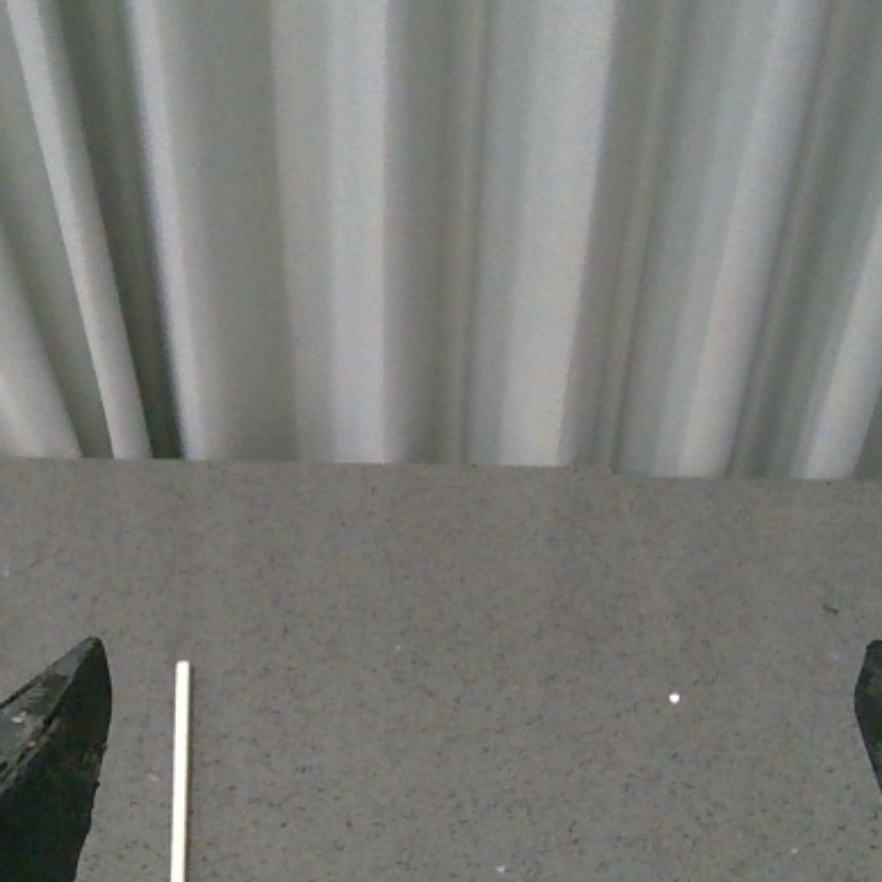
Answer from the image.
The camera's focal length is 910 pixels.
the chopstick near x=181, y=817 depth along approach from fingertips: 20.2 cm.
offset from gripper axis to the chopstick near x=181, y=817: Left: 10.5 cm, down: 28.1 cm.
